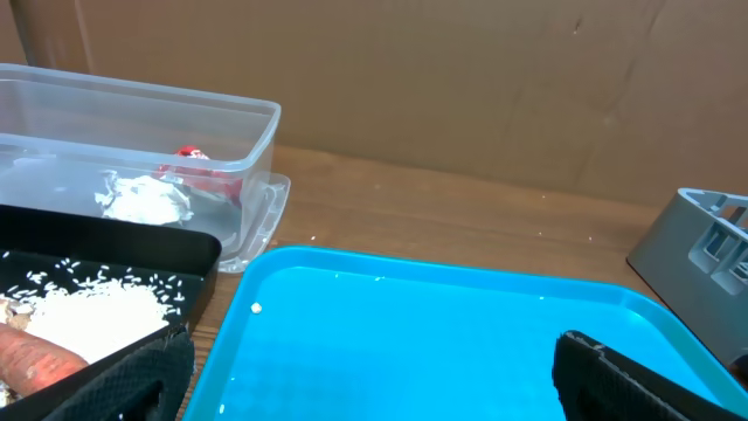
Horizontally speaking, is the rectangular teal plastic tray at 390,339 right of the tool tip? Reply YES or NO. YES.
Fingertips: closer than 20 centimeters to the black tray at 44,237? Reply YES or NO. NO.
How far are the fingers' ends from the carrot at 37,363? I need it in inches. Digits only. 8.8
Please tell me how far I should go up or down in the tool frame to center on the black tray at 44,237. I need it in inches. down by 3.4
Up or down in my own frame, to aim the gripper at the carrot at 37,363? down
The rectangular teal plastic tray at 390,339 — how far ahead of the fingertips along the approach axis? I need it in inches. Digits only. 6.2
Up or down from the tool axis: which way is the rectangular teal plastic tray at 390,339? down
